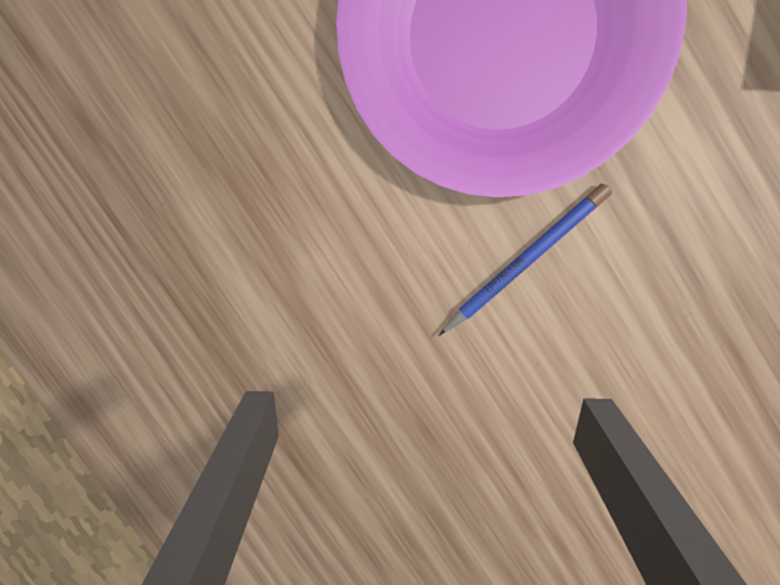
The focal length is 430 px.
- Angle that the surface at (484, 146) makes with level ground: 23 degrees
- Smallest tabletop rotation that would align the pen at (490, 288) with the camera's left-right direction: 43 degrees
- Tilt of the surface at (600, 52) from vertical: 66 degrees
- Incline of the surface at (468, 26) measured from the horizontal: 0 degrees
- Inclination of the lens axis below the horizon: 82 degrees
